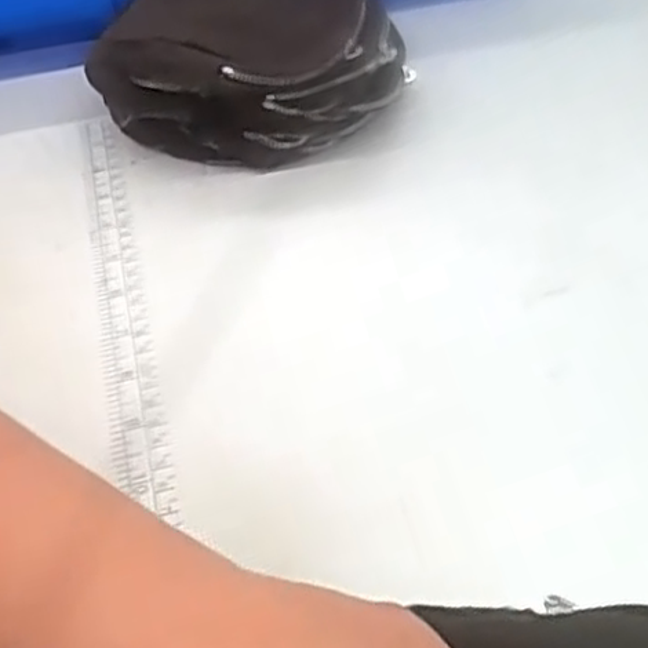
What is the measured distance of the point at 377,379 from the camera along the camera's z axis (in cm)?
48.2

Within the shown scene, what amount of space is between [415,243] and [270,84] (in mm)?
112

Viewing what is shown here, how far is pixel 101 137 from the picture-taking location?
1.632ft

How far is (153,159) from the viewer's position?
0.483 m

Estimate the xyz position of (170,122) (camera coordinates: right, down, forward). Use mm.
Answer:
(-83, -108, 463)

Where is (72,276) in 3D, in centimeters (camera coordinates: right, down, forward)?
(-12.1, -2.3, 42.1)

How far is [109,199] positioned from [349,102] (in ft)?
0.453

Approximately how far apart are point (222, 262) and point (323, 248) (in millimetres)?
52

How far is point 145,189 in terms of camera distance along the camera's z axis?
0.465 meters

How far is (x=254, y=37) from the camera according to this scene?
475mm

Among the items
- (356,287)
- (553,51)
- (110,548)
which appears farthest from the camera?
(553,51)

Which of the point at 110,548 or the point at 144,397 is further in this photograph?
the point at 144,397

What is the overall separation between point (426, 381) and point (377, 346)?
0.032m

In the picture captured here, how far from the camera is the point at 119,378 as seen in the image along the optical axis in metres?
0.379

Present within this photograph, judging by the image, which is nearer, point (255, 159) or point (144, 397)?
point (144, 397)

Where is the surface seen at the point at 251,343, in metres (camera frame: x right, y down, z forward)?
(-0.038, 0.009, 0.470)

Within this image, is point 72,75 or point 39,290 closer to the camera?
point 39,290

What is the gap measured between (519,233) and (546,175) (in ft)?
0.130

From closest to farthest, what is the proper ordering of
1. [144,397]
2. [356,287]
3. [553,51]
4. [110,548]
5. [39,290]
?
[110,548], [144,397], [39,290], [356,287], [553,51]

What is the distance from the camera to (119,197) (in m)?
0.460

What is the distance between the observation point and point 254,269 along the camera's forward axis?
457 mm

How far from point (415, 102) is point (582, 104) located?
0.319 ft

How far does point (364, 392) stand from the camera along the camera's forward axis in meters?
0.483
